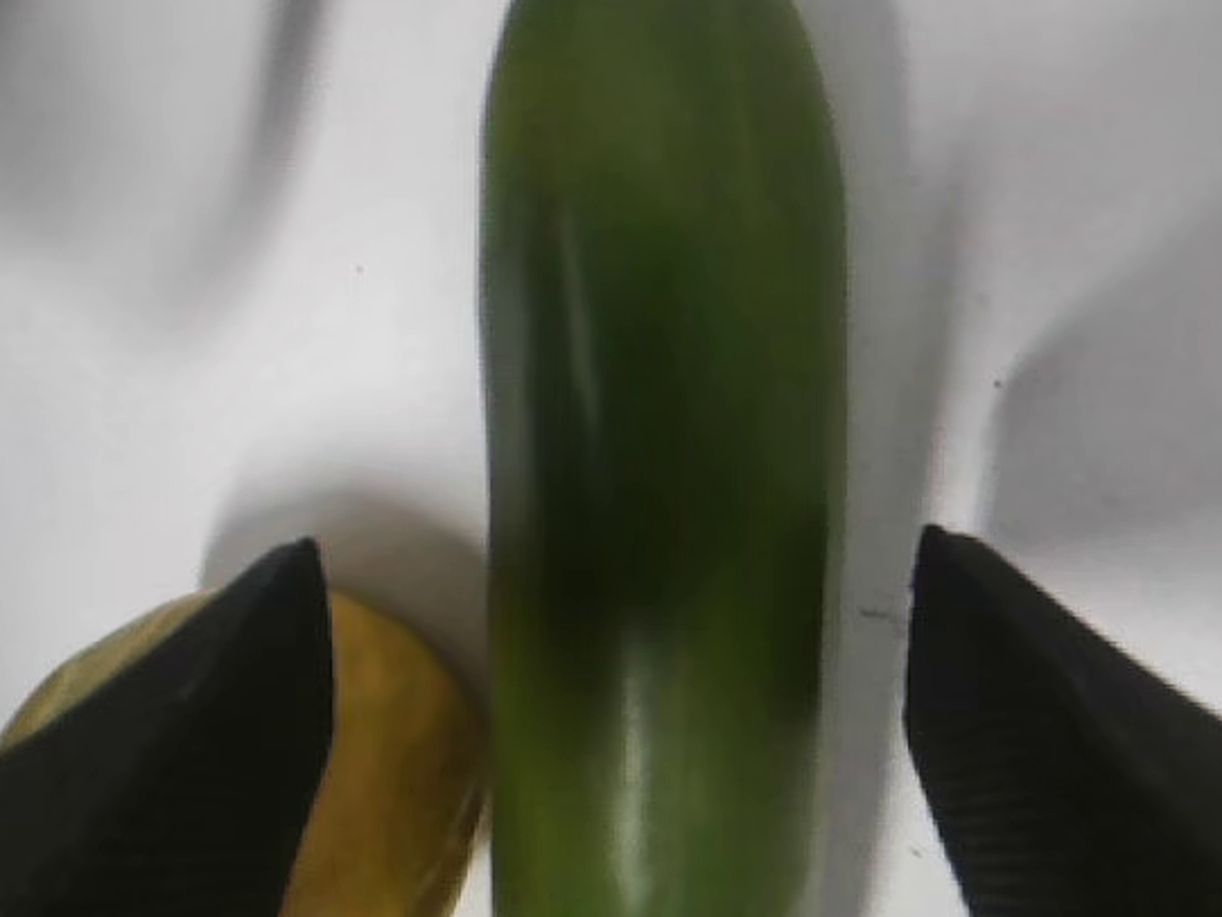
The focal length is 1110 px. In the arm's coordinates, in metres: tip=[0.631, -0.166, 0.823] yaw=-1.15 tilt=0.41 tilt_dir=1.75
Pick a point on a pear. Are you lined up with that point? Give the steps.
Pear: at (385, 789)
Where the gripper would land: (615, 616)
Error right in the image ≈ -0.032 m
Error up in the image ≈ -0.033 m
Image right, in the arm's axes = (cos(yaw), sin(yaw)) = (cos(-1.15), sin(-1.15)) = (0.408, -0.913)
Image up, in the arm's axes = (-sin(yaw), cos(yaw)) = (0.913, 0.408)
Move = error right × image right + error up × image up = -0.032 × (0.408, -0.913) + (-0.033) × (0.913, 0.408) = (-0.043, 0.016) m
New position = tip + move = (0.631, -0.166) + (-0.043, 0.016) = (0.588, -0.150) m
Distance to move = √((-0.043)² + 0.016²) = 0.046 m
Lined up (within 0.02 m)? 0.046 ≥ 0.02, so no
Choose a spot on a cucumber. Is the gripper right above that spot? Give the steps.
Cucumber: at (667, 403)
Where the gripper would land: (615, 616)
Error right in the image ≈ 0.006 m
Error up in the image ≈ 0.027 m
Image right, in the arm's axes = (cos(yaw), sin(yaw)) = (cos(-1.15), sin(-1.15)) = (0.408, -0.913)
Image up, in the arm's axes = (-sin(yaw), cos(yaw)) = (0.913, 0.408)
Move = error right × image right + error up × image up = 0.006 × (0.408, -0.913) + 0.027 × (0.913, 0.408) = (0.027, 0.006) m
New position = tip + move = (0.631, -0.166) + (0.027, 0.006) = (0.658, -0.160) m
Distance to move = √(0.027² + 0.006²) = 0.028 m
Lined up (within 0.02 m)? 0.028 ≥ 0.02, so no
